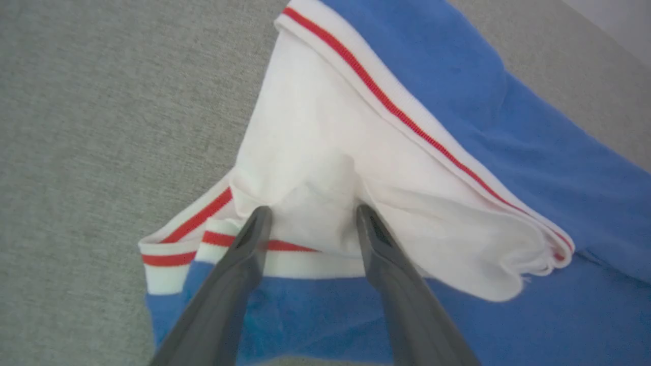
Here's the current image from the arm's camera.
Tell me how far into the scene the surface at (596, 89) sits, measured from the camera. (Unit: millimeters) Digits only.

202

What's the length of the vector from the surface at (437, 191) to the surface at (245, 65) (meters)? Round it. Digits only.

0.11

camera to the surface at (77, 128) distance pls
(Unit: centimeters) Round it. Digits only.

10

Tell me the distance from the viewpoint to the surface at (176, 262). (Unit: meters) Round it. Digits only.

0.10

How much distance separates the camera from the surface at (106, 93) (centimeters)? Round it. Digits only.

10

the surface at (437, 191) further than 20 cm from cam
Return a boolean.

False

